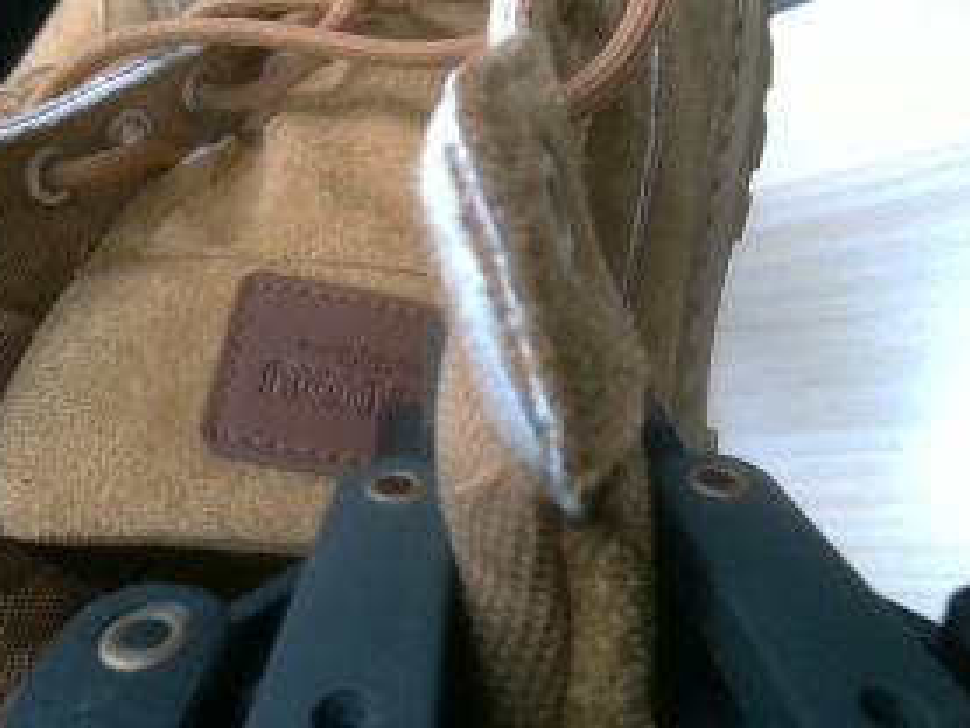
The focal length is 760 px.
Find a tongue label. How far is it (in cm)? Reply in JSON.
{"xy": [313, 376], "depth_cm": 11.4}
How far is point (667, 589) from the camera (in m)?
0.070
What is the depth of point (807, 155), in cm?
35.7
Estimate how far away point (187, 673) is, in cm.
5.6
